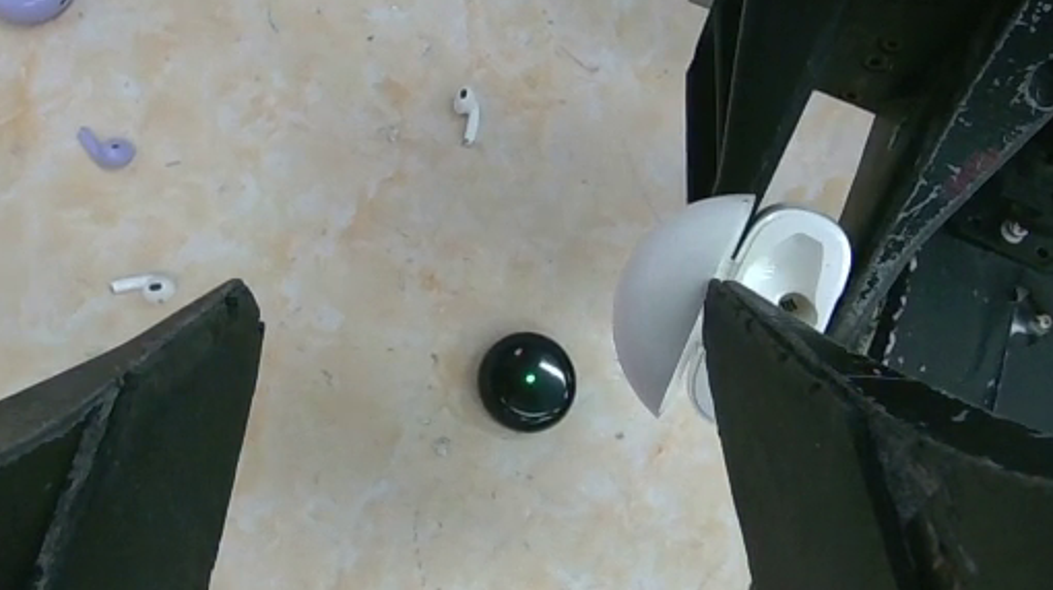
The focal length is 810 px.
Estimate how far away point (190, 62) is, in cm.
45.7
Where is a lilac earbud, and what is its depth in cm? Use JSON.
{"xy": [116, 151], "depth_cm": 42.4}
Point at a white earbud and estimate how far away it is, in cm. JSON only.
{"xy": [463, 104], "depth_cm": 45.5}
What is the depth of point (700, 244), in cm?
15.0
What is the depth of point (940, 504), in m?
0.07
